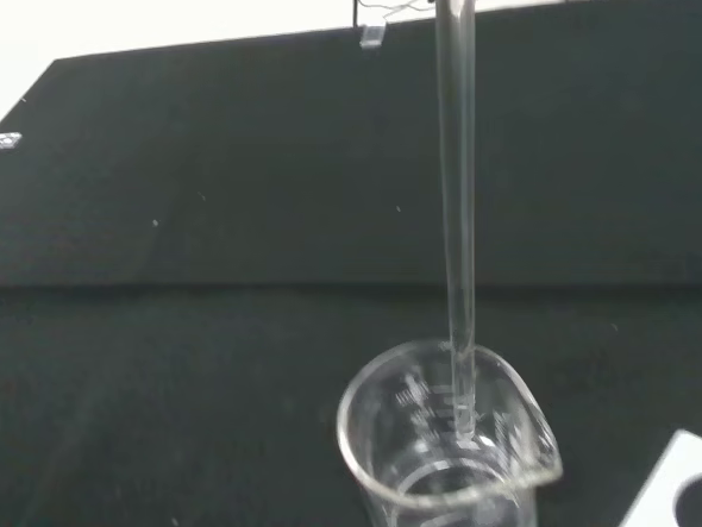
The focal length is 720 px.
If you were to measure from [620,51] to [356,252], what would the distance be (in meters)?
0.278

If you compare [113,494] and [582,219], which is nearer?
[113,494]

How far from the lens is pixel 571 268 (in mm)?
416

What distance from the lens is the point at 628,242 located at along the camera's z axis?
0.422 metres

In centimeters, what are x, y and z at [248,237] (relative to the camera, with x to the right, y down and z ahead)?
(-7.0, -1.8, 49.3)

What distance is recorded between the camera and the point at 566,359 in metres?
0.371

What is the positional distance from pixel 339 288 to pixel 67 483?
18.2 cm

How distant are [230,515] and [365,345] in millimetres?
115

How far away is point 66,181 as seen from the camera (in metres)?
0.587

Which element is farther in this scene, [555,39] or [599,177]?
[555,39]

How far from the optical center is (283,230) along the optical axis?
0.491m

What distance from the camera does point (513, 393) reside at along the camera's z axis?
0.258 metres

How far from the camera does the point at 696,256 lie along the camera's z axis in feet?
1.327

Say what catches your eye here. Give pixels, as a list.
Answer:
- thin glass rod (455, 211)
- small clear glass beaker (447, 460)

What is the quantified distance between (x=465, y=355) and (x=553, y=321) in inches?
5.35

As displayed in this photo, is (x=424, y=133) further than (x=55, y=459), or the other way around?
(x=424, y=133)

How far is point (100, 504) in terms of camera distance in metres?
0.362

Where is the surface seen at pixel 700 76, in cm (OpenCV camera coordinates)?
(24.8, -13.3, 52.4)
